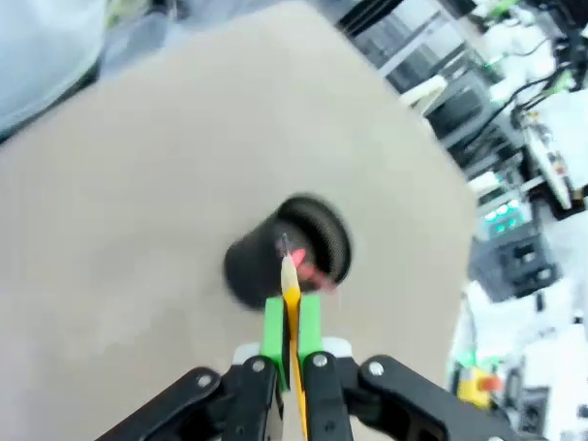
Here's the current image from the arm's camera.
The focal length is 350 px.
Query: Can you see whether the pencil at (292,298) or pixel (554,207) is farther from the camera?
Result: pixel (554,207)
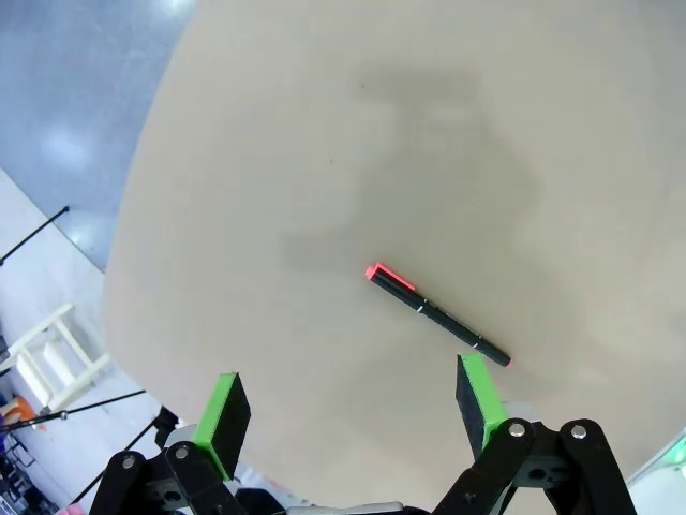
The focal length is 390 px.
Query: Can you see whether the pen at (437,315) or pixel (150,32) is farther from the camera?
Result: pixel (150,32)
